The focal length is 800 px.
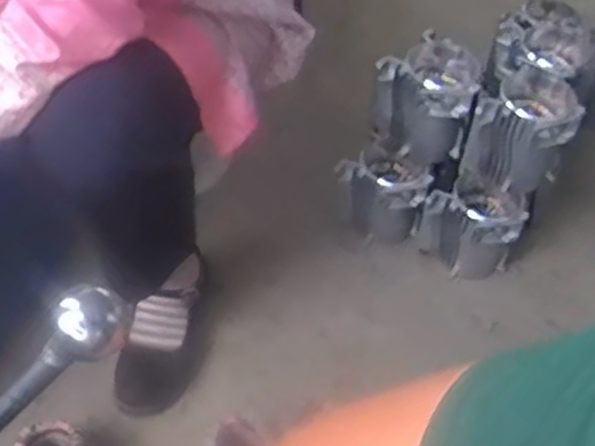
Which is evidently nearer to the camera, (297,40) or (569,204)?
(297,40)

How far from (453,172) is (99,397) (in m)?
0.552

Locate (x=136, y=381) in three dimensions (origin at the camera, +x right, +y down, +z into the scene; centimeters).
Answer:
(-19.9, 19.7, 100.3)

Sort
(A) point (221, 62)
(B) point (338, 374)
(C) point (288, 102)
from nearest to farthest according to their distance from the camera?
(A) point (221, 62), (B) point (338, 374), (C) point (288, 102)

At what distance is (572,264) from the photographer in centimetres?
114.7

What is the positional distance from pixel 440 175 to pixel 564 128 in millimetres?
187

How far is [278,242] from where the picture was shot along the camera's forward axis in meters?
1.147

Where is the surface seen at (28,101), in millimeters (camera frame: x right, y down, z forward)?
(-225, -102, 685)

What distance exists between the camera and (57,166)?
74.1cm

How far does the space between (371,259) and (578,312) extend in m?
0.300

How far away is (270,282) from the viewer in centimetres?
111.6

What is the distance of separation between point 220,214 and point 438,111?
0.342 m

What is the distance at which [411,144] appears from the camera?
1.092 metres

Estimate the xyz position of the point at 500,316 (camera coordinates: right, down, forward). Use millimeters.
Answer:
(278, 128, 1088)

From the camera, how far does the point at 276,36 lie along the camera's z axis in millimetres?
913

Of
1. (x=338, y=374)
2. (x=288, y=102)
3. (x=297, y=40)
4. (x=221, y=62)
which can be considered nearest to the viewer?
(x=221, y=62)

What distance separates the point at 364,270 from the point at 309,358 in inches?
5.96

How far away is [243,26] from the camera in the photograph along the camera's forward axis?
0.876 meters

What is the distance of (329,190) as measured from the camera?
1217 mm

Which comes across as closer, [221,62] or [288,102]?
[221,62]

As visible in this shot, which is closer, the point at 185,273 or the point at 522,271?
the point at 185,273

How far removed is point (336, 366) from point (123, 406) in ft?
0.885

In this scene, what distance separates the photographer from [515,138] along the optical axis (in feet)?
3.294
